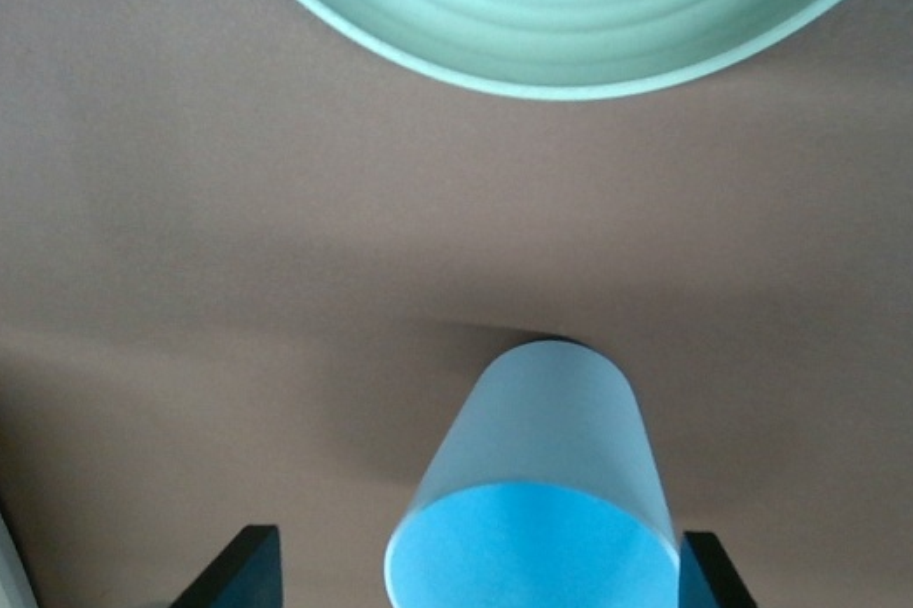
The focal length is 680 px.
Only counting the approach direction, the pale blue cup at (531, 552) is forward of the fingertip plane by 6 centimetres.
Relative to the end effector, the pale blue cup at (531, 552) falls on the right.
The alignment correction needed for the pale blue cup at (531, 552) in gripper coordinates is 1 centimetre right and 2 centimetres down.
